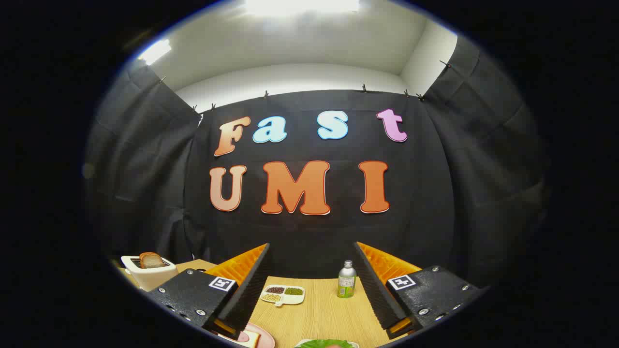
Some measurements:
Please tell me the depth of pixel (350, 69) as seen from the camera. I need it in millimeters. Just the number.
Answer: 1563
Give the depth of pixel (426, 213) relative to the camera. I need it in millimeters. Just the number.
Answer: 695
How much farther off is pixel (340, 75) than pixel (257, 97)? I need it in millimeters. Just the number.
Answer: 205
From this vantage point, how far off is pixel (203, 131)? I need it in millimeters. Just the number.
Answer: 1096
